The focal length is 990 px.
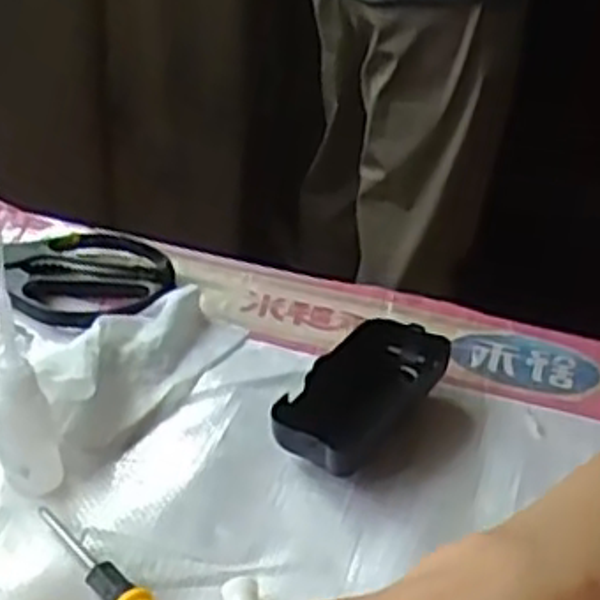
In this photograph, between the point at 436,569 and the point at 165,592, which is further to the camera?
the point at 165,592

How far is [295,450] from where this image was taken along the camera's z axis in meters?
0.459

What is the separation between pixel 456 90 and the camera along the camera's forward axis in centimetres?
130.7

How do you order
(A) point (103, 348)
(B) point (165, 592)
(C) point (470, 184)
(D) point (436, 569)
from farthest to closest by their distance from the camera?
(C) point (470, 184), (A) point (103, 348), (B) point (165, 592), (D) point (436, 569)

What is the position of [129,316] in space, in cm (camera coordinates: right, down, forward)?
(-9.2, 1.0, 54.8)

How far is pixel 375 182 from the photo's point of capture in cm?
131.7

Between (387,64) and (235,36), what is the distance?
10.52 inches

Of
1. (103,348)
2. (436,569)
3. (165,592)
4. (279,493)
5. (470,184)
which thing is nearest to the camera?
(436,569)

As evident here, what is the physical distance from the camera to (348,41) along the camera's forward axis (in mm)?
1262

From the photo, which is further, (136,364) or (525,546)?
(136,364)

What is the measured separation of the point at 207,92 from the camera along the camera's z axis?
4.798ft

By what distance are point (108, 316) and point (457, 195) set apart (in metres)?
1.114

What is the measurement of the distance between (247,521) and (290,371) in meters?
0.114

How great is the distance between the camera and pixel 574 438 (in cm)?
49.3

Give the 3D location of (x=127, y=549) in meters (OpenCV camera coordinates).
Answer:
(-0.072, 0.105, 0.412)

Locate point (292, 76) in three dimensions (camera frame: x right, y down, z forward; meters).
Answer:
(-0.009, -0.299, 1.376)

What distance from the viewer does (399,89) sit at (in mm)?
1239

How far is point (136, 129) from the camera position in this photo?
1522 millimetres

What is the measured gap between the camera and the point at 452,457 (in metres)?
0.485

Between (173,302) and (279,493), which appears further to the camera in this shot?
(173,302)

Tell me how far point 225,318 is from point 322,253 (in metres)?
1.151

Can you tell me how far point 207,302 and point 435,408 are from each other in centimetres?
15.3

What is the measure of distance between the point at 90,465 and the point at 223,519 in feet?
0.242
